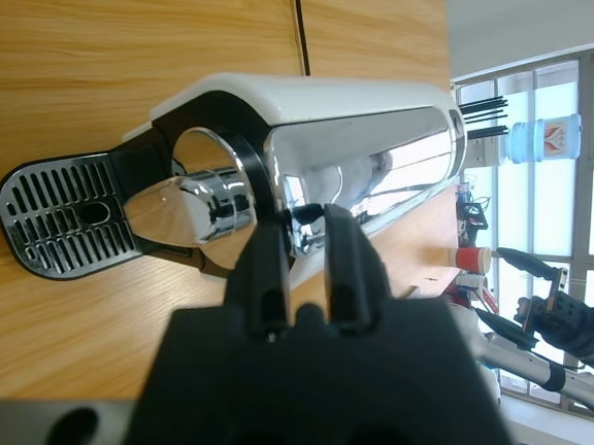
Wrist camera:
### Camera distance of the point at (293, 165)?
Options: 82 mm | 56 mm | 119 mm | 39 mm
119 mm

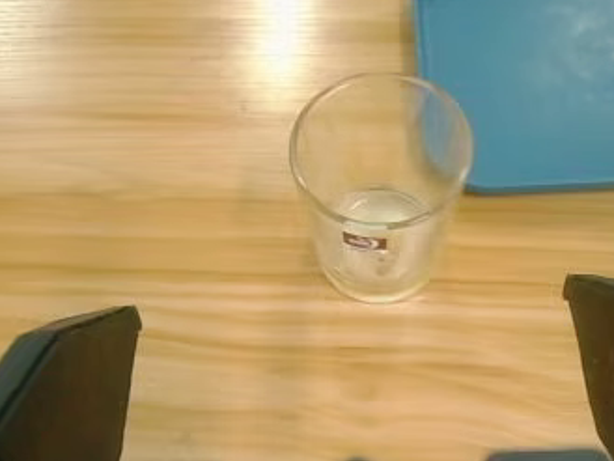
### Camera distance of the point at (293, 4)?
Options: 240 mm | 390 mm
390 mm

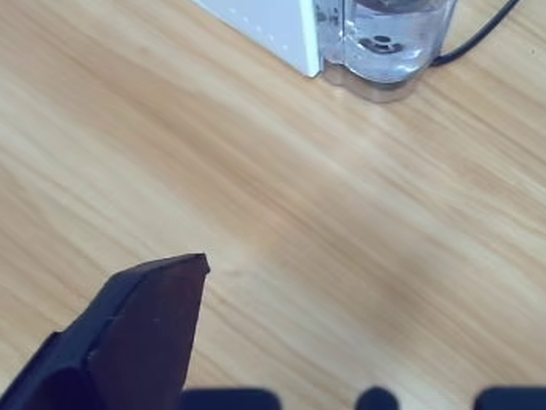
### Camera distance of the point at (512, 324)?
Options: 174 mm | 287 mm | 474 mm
287 mm

